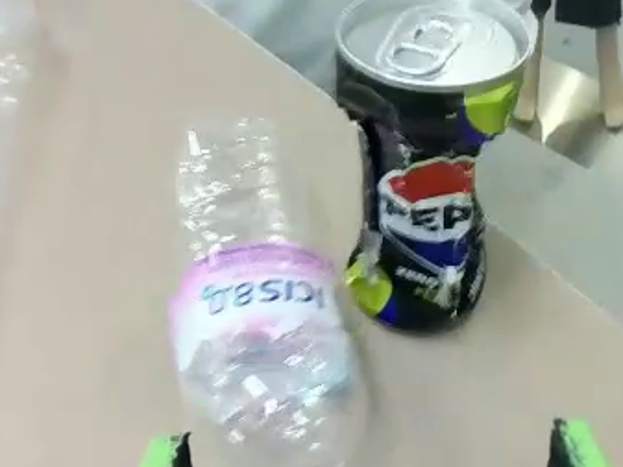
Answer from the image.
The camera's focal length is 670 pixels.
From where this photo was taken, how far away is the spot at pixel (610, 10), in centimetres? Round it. 130 cm
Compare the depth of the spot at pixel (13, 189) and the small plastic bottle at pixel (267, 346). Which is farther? the spot at pixel (13, 189)
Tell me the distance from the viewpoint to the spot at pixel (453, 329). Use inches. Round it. 9 in
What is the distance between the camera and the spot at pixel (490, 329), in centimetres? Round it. 23 cm
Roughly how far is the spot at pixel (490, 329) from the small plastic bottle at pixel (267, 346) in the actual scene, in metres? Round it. 0.09 m
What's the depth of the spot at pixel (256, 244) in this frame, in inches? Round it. 8 in
